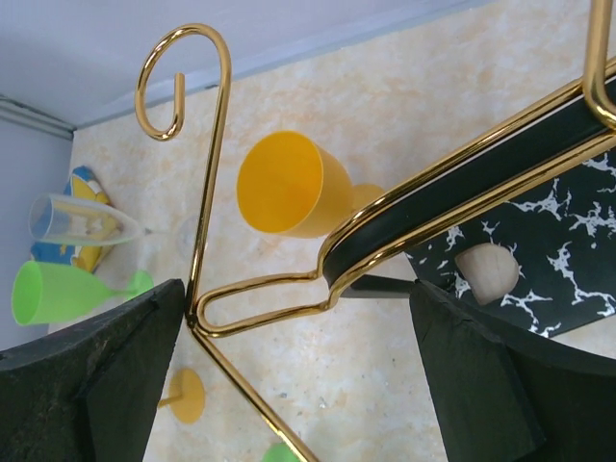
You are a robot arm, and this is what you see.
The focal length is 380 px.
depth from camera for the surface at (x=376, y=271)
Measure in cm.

41.4cm.

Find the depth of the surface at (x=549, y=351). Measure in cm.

7.8cm.

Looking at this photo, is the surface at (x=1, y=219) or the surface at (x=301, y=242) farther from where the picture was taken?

The surface at (x=1, y=219).

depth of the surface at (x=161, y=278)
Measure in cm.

60.2cm.

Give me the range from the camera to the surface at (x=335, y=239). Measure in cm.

14.4cm.

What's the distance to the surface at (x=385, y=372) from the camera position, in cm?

39.4cm.

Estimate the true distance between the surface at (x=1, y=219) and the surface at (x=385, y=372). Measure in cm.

81.9cm.

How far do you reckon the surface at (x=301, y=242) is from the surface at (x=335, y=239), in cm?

32.7cm.

